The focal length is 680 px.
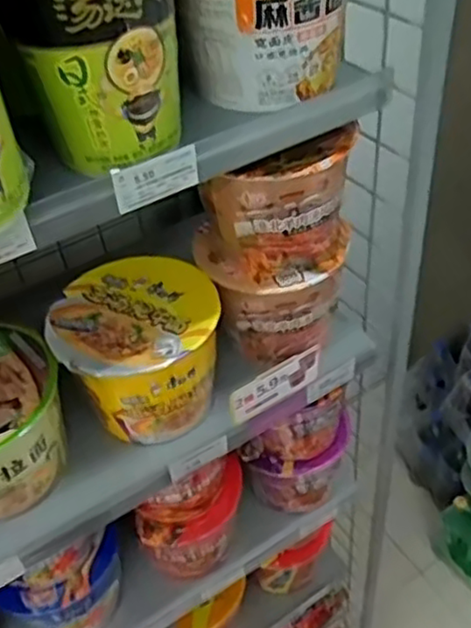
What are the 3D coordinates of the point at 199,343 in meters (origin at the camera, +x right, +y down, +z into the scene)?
(-0.027, 0.022, 0.510)

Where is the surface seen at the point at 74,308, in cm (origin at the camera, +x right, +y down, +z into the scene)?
(-12.7, -0.5, 54.8)

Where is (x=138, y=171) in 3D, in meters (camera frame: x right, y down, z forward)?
(-0.056, -0.082, 0.398)

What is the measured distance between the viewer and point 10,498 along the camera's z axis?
0.51 m

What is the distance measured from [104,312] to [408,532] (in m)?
1.36

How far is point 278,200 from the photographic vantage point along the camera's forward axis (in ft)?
1.61

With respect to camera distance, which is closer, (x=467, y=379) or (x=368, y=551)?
(x=368, y=551)

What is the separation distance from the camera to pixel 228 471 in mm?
696

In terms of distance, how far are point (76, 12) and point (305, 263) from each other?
27.7cm

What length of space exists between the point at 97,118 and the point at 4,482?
0.27 m

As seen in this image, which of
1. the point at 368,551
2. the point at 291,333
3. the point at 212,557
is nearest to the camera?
the point at 291,333

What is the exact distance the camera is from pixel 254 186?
482mm

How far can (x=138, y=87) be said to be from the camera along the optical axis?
37.3 centimetres

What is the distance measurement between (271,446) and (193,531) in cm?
11.8

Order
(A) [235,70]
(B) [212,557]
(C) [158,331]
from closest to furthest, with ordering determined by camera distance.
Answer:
(A) [235,70] < (C) [158,331] < (B) [212,557]

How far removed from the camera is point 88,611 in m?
0.68

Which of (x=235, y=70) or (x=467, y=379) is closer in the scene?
(x=235, y=70)

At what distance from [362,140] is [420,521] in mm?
1366

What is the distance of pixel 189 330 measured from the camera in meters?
0.52

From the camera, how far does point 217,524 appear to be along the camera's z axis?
0.71 metres

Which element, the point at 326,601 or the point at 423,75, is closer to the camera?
the point at 423,75

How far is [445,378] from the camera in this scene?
67.62 inches

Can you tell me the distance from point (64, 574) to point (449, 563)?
1.21 metres
